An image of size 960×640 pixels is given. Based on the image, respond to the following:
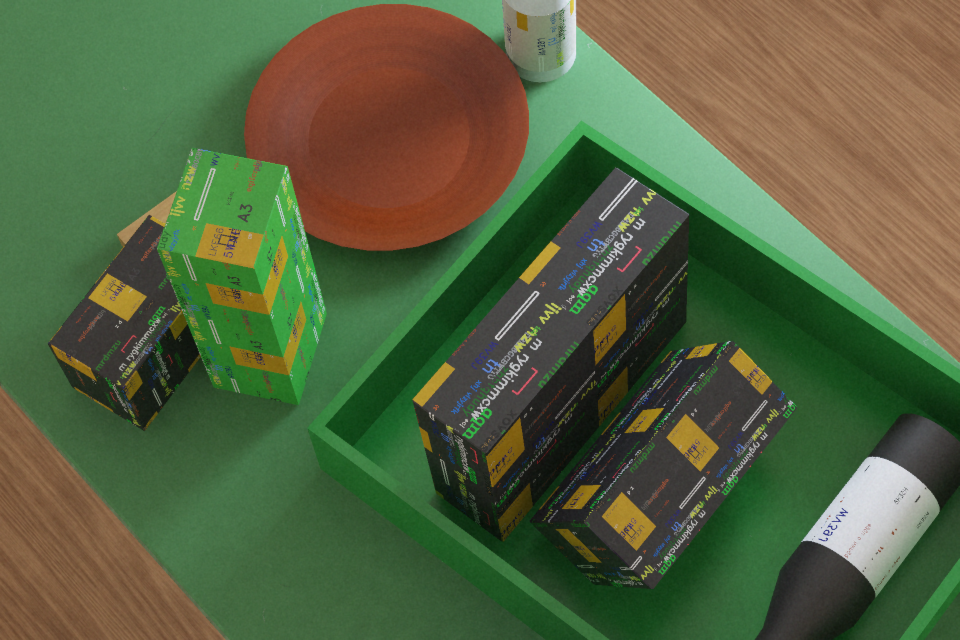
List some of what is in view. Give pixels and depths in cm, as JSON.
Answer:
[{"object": "box", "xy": [556, 354], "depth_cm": 131.4}]

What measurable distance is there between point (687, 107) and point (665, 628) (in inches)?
42.93

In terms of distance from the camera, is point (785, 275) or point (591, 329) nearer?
point (591, 329)

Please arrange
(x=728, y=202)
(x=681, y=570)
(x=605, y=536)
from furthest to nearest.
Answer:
(x=728, y=202), (x=681, y=570), (x=605, y=536)

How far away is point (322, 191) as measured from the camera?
1550 mm

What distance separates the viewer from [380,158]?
5.127 ft

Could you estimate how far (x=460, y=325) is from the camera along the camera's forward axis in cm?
150.1

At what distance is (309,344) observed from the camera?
1.478m

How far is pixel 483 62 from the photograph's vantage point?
1579 mm

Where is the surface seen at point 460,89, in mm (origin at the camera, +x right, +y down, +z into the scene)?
(-15, -175, 1583)

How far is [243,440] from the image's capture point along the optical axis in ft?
4.836

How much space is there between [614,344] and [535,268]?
81mm

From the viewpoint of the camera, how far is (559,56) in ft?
5.131

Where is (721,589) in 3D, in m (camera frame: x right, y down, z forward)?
(0.163, 0.182, 1.407)

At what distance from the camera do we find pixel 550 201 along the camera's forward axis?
4.945ft

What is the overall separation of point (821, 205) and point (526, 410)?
1.091 m

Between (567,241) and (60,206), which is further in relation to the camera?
(60,206)

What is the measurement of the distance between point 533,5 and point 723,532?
0.399 m
